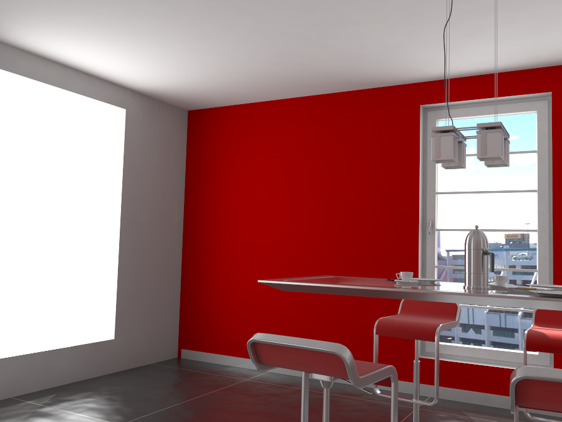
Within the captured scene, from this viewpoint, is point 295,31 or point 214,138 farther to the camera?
point 214,138

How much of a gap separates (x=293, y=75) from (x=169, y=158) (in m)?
1.72

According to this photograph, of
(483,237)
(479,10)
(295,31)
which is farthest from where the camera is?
(295,31)

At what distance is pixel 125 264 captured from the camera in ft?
16.7

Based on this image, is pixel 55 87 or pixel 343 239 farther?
pixel 343 239

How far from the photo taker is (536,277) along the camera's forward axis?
428 cm

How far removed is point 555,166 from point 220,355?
11.3 ft

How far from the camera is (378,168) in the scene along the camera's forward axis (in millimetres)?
4834

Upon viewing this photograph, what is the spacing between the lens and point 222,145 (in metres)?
5.67

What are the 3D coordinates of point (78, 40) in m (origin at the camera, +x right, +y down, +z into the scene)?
(-1.45, -1.22, 3.95)

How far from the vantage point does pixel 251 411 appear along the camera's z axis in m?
3.93

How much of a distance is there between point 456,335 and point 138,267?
292 cm

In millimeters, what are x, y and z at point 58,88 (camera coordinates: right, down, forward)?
(-1819, -996, 4502)

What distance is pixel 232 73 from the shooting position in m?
4.63

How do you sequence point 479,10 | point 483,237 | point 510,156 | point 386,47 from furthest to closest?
point 510,156
point 386,47
point 479,10
point 483,237

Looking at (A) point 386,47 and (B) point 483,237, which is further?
(A) point 386,47

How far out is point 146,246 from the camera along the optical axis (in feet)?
17.6

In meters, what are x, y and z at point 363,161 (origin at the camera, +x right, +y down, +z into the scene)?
(0.73, -0.43, 4.90)

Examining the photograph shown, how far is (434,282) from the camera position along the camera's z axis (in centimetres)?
290

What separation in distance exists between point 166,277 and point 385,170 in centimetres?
244

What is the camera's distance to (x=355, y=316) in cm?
483

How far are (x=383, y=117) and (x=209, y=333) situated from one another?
270 centimetres

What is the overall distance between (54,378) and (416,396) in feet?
9.30
